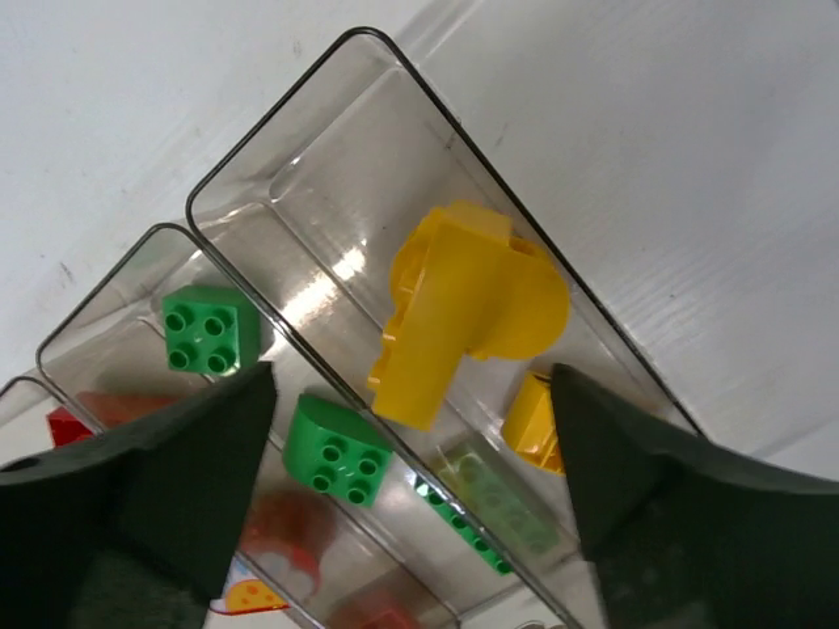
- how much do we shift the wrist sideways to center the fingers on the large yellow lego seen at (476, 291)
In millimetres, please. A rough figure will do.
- Right: 18 mm.
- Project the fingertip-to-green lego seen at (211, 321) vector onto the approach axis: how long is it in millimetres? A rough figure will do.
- 45 mm.
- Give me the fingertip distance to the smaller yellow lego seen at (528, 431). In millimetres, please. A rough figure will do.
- 79 mm.
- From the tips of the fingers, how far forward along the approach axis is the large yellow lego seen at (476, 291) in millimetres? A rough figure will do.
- 15 mm.
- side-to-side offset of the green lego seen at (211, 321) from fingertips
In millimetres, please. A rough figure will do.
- Left: 81 mm.
